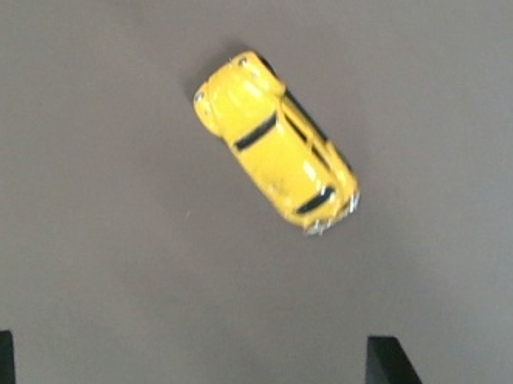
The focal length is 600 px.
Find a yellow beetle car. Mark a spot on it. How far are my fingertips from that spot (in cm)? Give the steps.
Where the fingertips would meet: at (195, 347), depth ≈ 16.4 cm
Yellow beetle car: at (242, 102), depth ≈ 31.4 cm
Forward = object depth − fingertip depth = 31.4 − 16.4 = 15.0 cm
Right of the fingertips ≈ 1.5 cm
Down from the fingertips ≈ -7.4 cm
Distance = √(forward² + right² + down²) = √(15.0² + 1.5² + (-7.4)²) = 16.8 cm
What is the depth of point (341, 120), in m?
0.34
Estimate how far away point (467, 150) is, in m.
0.34
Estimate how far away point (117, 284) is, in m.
0.38
